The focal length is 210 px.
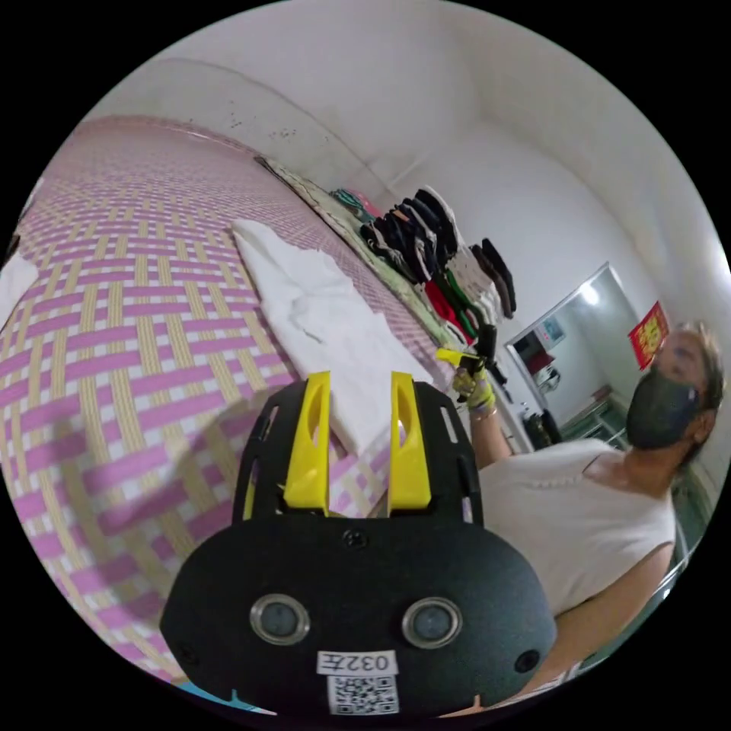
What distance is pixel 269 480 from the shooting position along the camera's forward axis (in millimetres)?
65

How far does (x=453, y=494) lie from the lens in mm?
62

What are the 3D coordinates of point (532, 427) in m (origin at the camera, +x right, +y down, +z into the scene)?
(1.515, 0.500, 1.600)

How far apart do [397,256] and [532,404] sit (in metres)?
1.899

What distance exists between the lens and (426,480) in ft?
0.220

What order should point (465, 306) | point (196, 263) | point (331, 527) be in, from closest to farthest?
point (331, 527)
point (196, 263)
point (465, 306)

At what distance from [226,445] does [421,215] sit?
1.197 meters

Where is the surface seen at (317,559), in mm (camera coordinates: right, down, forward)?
(-13, 47, 40)

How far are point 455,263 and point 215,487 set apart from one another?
1072 mm

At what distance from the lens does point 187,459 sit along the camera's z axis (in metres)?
0.097

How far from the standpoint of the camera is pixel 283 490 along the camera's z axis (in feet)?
0.206

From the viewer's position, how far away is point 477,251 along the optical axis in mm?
771

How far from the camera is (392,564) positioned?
0.040 m

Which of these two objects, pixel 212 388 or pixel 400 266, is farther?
pixel 400 266

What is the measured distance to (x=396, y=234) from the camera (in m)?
0.895

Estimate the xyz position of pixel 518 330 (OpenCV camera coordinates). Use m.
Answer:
(1.367, -0.391, 1.657)

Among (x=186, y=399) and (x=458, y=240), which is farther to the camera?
(x=458, y=240)

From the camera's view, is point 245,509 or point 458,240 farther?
point 458,240

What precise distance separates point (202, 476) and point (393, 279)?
947 mm

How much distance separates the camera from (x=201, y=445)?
0.110 meters

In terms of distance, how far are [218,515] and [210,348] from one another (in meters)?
0.131

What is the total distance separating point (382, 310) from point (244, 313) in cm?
44.5

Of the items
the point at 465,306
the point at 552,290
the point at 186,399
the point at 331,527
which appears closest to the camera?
the point at 331,527
